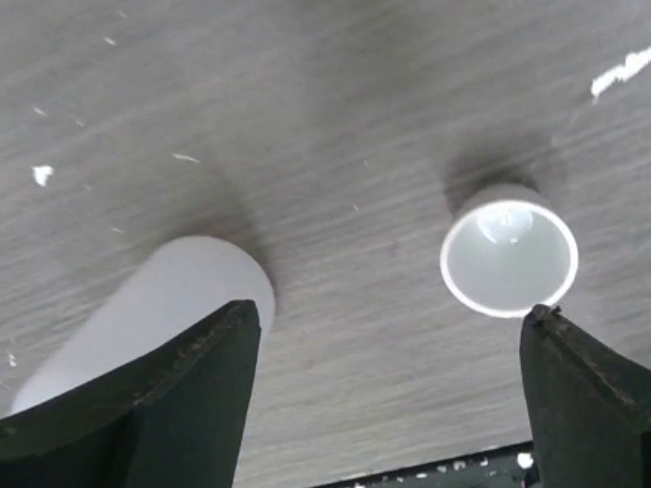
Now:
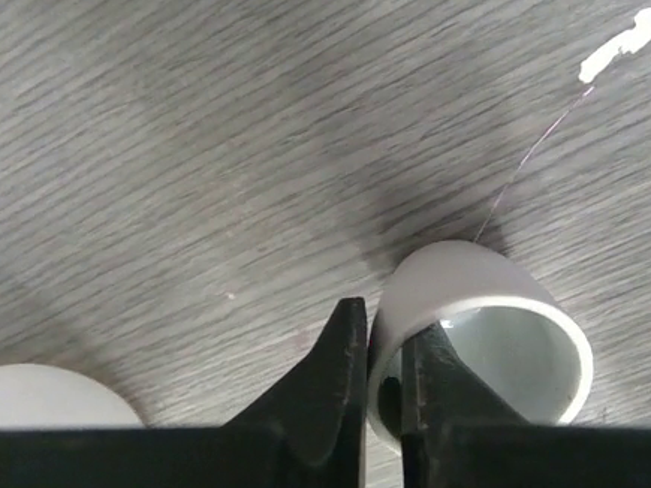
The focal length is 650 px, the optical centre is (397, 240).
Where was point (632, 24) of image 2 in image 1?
[623, 63]
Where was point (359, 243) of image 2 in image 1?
[444, 181]
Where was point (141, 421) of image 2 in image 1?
[274, 296]
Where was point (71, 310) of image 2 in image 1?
[252, 203]
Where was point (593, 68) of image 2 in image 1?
[599, 86]
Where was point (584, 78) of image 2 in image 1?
[594, 92]
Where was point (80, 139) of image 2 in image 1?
[294, 90]
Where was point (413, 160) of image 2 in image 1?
[486, 130]
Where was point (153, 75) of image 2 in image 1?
[347, 57]
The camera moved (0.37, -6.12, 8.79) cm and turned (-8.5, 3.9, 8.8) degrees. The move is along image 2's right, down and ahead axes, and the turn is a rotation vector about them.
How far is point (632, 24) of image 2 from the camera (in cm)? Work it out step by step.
Match in image 1: (623, 63)
Lens distortion: small
Corrected for the turn = (623, 63) rotated by (8.5, -3.9, -8.8) degrees = (548, -72)
Parallax in y = -72 - 24 = -96 px
Pixels from centre = -72 - 240 = -312 px
Depth = (focal length * move down - pixels from centre * move ahead) / parallax = (650 * (-6.12) - (-312) * 8.79) / (-96) = (-3978 - (-2742.48)) / (-96) = -1235.52 / (-96) = 12.9 cm
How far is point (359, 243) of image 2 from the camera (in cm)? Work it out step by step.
Match in image 1: (444, 181)
Lens distortion: small
Corrected for the turn = (444, 181) rotated by (8.5, -3.9, -8.8) degrees = (383, 79)
Parallax in y = 79 - 243 = -164 px
Pixels from centre = 79 - 240 = -161 px
Depth = (focal length * move down - pixels from centre * move ahead) / parallax = (650 * (-6.12) - (-161) * 8.79) / (-164) = (-3978 - (-1415.19)) / (-164) = -2562.81 / (-164) = 15.6 cm
